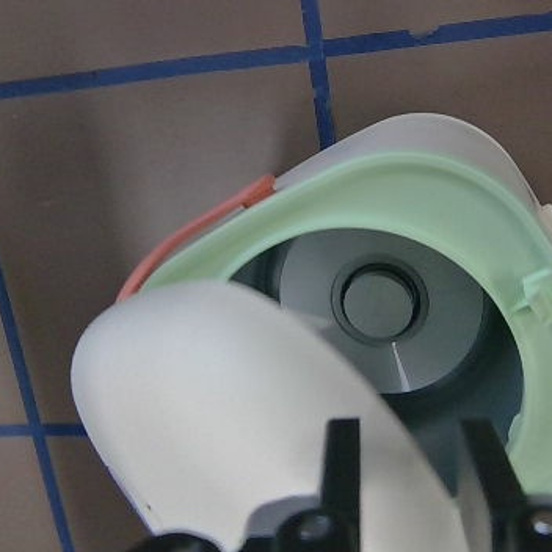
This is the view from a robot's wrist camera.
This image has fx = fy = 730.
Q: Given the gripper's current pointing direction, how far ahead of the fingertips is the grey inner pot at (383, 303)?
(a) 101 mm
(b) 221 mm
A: (b)
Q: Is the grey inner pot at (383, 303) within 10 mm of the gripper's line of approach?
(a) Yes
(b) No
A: (b)
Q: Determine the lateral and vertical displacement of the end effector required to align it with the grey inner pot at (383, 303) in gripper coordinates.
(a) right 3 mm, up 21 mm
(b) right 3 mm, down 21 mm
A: (b)
